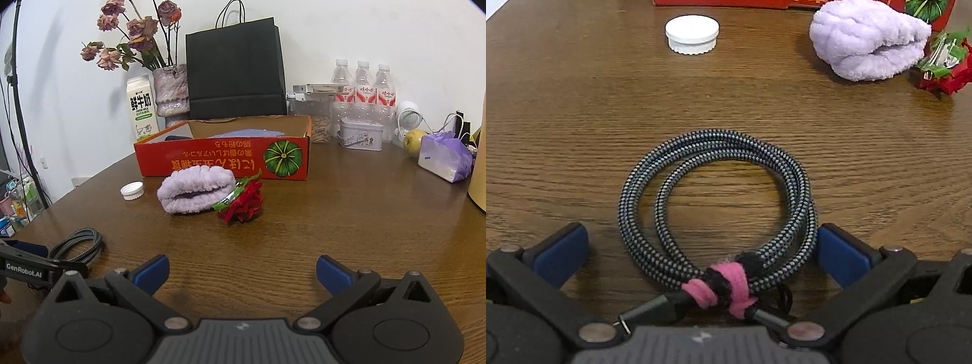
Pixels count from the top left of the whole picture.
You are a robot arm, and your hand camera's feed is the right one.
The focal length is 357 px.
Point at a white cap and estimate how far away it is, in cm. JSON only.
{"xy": [692, 34], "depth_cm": 25.5}
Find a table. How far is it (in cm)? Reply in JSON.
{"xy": [515, 134], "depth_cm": 20.4}
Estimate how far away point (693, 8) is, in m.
0.321
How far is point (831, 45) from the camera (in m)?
0.223
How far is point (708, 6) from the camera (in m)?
0.326
